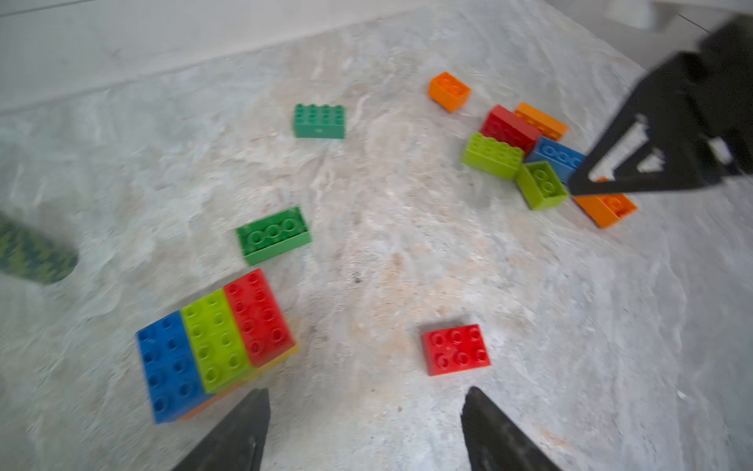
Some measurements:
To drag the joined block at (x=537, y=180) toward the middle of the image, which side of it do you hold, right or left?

Left

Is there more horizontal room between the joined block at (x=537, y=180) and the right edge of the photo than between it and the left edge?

No

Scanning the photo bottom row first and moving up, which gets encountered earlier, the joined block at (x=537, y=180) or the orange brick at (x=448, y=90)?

The joined block

